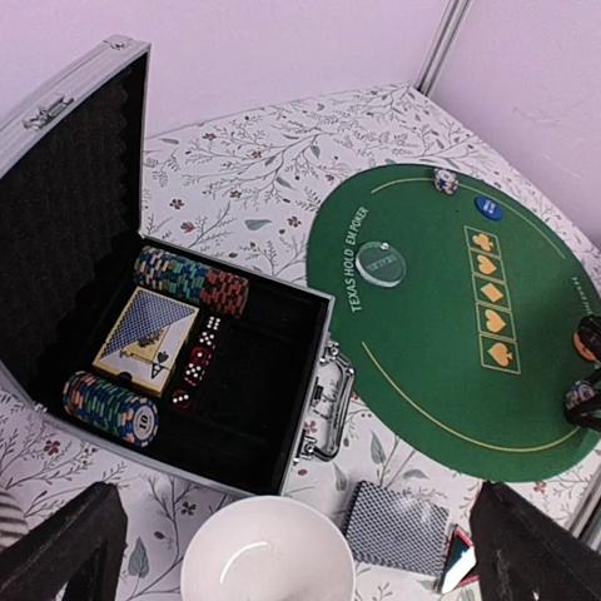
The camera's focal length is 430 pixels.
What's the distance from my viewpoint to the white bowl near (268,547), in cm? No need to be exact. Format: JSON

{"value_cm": 29}

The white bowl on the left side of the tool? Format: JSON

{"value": true}

